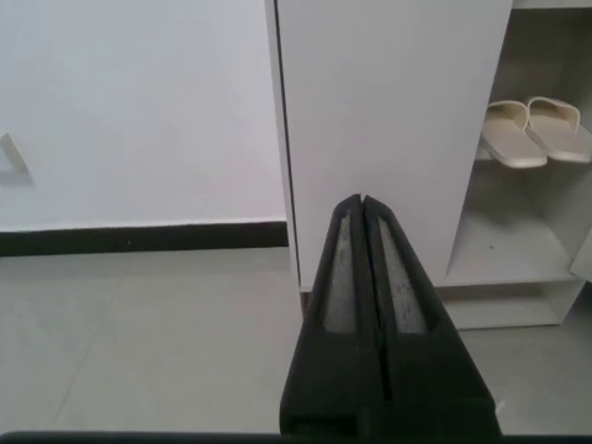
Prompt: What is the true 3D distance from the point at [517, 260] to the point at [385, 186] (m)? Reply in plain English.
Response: Around 0.274m.

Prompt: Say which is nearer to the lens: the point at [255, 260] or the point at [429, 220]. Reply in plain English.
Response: Closer: the point at [429, 220]

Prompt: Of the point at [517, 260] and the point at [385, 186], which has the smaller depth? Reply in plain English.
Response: That would be the point at [385, 186].

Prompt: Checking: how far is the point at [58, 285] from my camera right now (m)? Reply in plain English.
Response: About 0.746m from the camera.

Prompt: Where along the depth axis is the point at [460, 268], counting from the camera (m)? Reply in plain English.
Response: Estimated at 0.565m.

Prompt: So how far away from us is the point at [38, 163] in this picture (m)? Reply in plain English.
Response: The depth is 0.691m.

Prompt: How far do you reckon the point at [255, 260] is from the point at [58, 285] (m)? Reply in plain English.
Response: Close to 0.350m.

